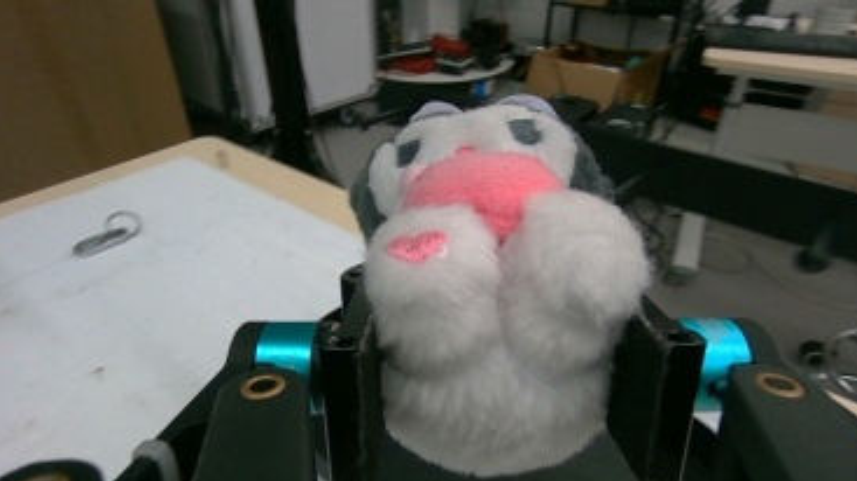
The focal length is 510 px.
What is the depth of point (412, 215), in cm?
7.9
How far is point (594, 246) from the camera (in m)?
0.073
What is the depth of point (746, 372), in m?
0.070
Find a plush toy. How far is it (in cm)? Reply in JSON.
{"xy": [507, 269], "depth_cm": 7.6}
